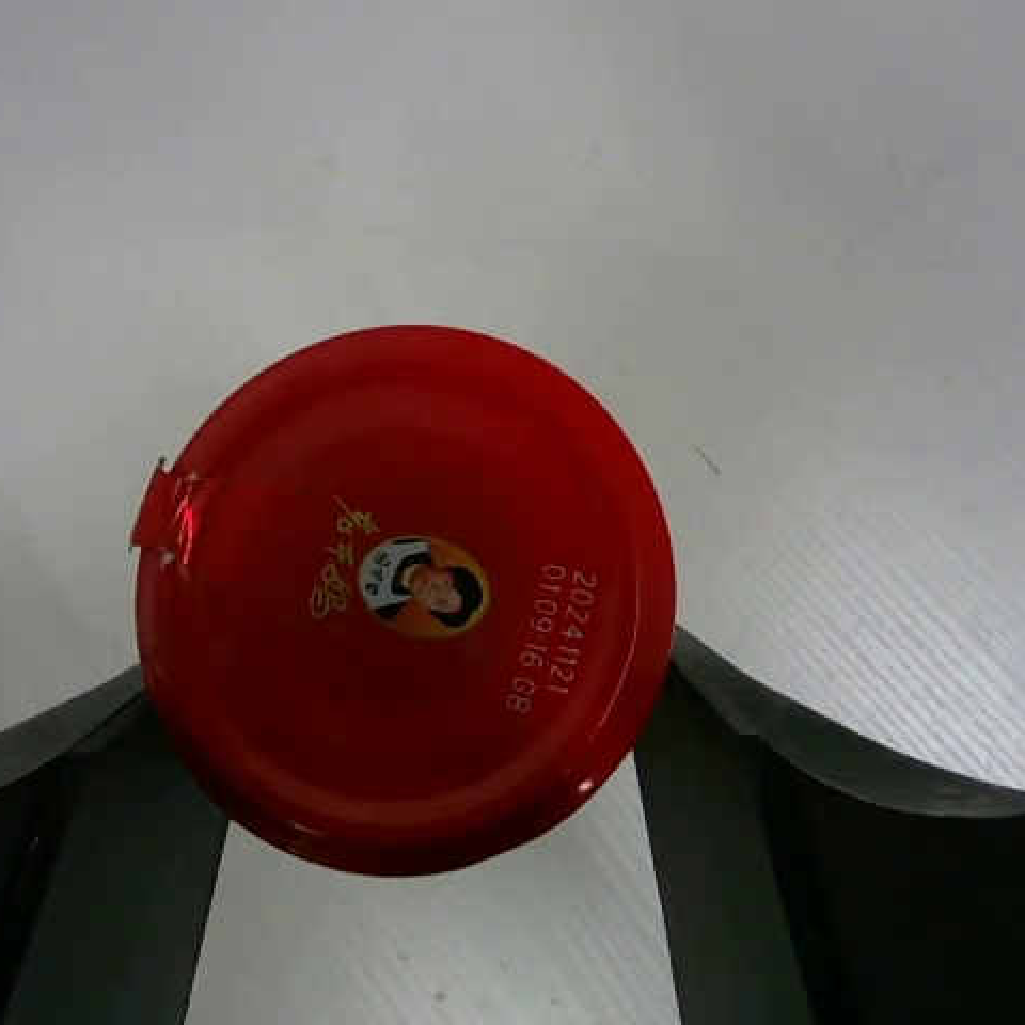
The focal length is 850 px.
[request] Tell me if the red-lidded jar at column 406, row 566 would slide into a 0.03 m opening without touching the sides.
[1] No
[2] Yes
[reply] 1
